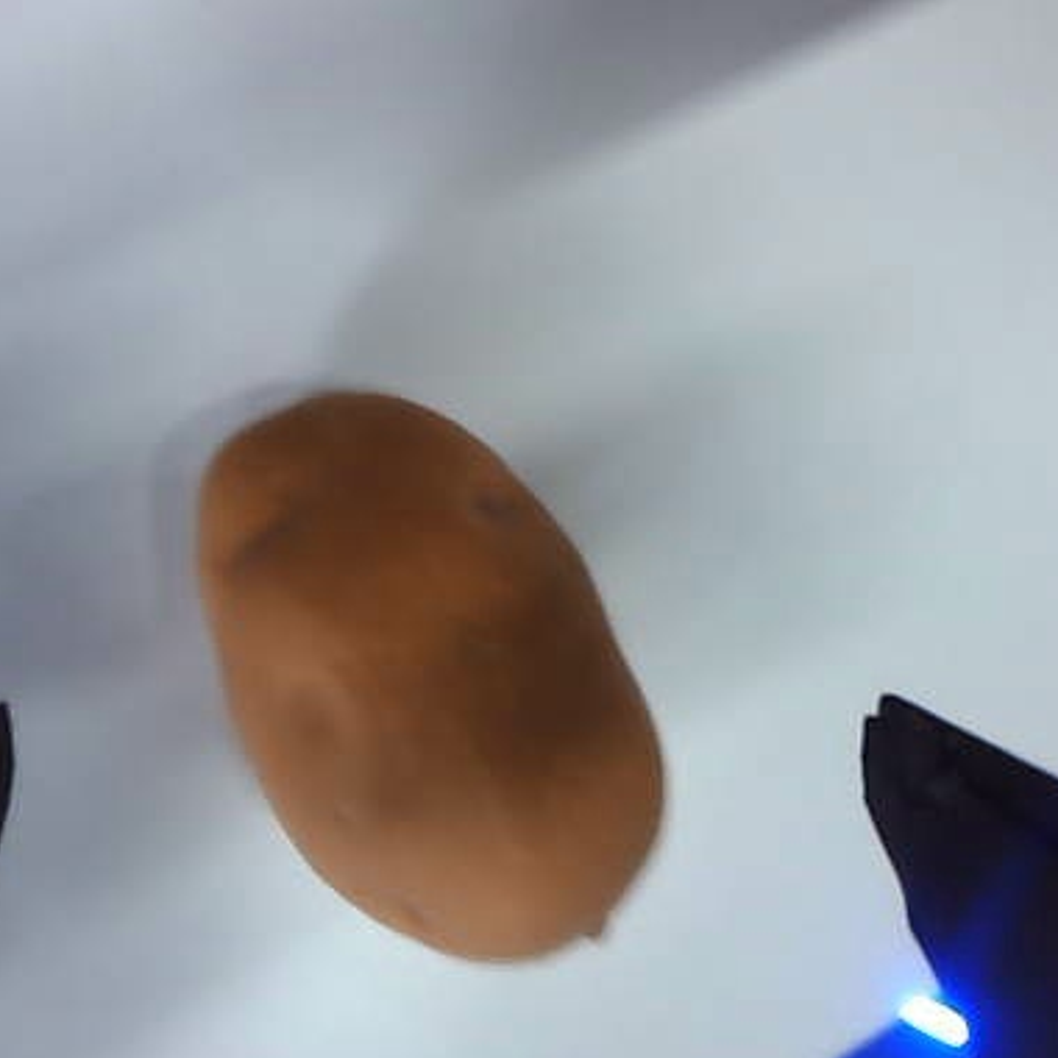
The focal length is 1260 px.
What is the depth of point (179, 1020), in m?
0.227
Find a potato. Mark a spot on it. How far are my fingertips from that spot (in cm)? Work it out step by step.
Where the fingertips would meet: pixel (443, 744), depth ~ 13.3 cm
Potato: pixel (427, 672), depth ~ 16.5 cm
Ahead = object depth - fingertip depth = 16.5 - 13.3 = 3.2 cm
Right of the fingertips ~ -0.2 cm
Down from the fingertips ~ -0.3 cm
Distance = sqrt(ahead**2 + right**2 + down**2) = sqrt(3.2**2 + (-0.2)**2 + (-0.3)**2) = 3.2 cm
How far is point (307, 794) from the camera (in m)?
0.173
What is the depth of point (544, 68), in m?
0.250
